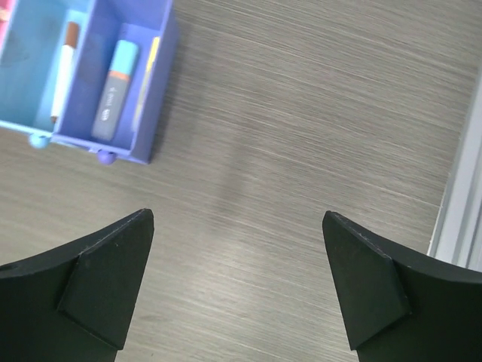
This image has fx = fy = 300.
Input: In the left-right direction, how far is the metal frame rail near [459, 204] from the fingers? [inches]
Output: 10.7 inches to the right.
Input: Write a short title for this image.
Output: Gripper Above a Wood-Grain Surface
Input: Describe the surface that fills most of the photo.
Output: It is a flat, greyish-brown surface with a wood-grain look.
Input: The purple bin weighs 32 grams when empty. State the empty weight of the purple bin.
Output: The purple bin weighs 32 grams when empty.
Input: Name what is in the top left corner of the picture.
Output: colourful open bins holding small items
